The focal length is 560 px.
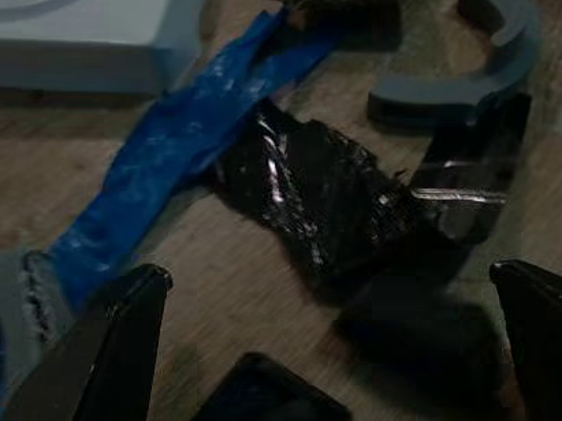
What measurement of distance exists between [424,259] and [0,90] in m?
0.14

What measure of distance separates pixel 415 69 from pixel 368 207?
0.06 metres

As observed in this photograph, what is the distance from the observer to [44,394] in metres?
0.07

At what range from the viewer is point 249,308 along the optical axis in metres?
0.13

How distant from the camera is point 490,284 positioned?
0.13 metres

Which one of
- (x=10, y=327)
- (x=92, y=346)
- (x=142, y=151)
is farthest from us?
(x=142, y=151)

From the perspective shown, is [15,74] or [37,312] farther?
[15,74]

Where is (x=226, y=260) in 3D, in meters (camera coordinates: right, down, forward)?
(-0.013, 0.012, 0.134)

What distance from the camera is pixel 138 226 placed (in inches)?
5.44

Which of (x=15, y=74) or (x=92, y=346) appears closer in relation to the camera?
(x=92, y=346)

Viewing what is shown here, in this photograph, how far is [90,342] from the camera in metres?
0.08

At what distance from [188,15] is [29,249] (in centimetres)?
9.2

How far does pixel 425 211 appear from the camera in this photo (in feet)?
0.43

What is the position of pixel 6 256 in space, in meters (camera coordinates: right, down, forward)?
(-0.062, 0.010, 0.127)

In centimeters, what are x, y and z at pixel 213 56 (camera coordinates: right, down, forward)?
(-2.1, -5.0, 18.1)

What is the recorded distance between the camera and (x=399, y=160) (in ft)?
0.49

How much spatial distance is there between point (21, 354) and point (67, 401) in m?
0.05

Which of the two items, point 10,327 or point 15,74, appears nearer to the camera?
point 10,327

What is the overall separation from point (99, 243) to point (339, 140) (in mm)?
66

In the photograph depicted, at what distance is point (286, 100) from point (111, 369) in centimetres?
11.0

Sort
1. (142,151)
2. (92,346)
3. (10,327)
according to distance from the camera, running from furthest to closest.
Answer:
(142,151), (10,327), (92,346)

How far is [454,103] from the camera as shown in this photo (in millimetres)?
151

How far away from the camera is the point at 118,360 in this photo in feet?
0.26
